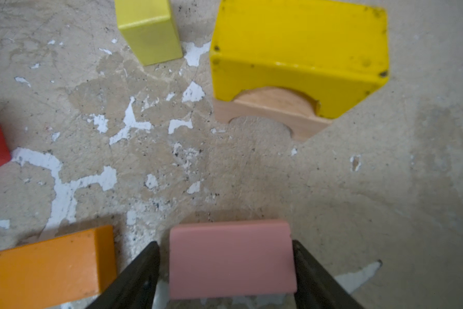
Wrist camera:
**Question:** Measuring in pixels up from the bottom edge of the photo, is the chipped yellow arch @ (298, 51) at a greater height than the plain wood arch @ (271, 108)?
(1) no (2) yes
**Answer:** 2

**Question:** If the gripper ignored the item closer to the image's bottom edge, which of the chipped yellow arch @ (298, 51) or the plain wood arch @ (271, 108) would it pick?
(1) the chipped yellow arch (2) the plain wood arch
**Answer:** 1

